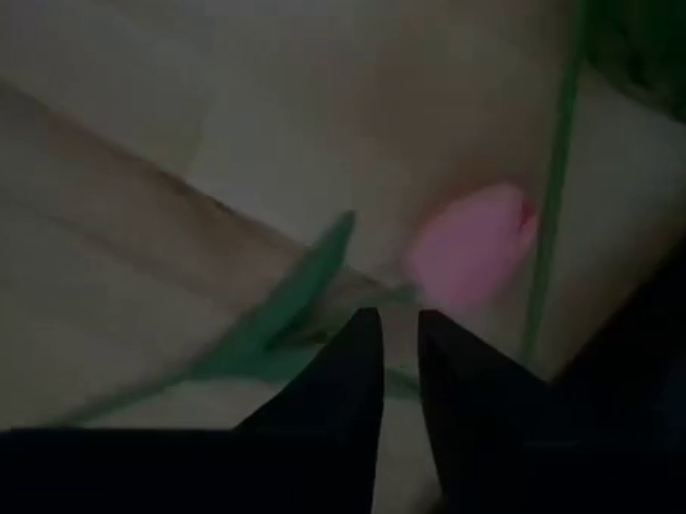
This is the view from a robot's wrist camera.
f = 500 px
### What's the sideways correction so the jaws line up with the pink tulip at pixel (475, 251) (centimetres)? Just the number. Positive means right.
3.0

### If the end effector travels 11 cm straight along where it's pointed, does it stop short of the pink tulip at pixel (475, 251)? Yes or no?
no

